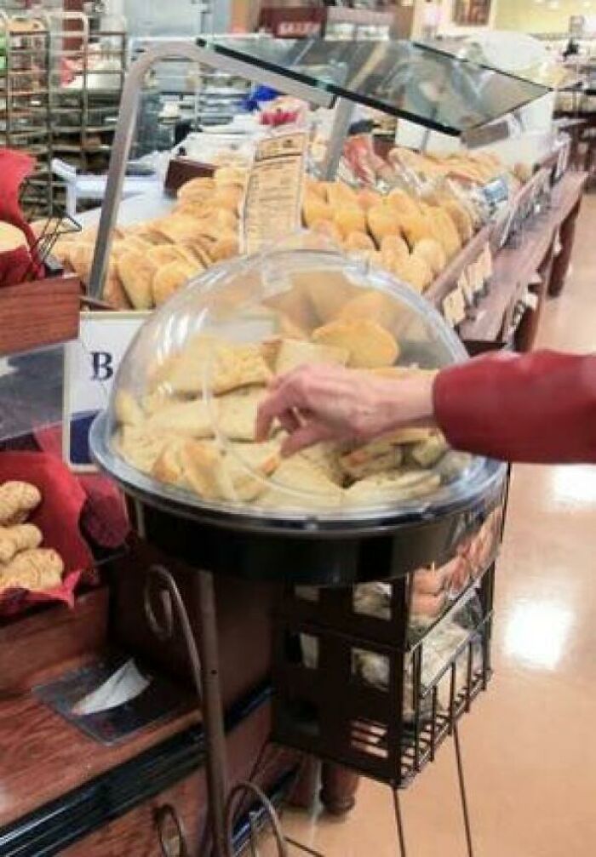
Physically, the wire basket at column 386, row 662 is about 0.36 m in length.
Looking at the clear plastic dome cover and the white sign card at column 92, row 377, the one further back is the white sign card.
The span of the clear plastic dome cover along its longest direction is 0.42 m.
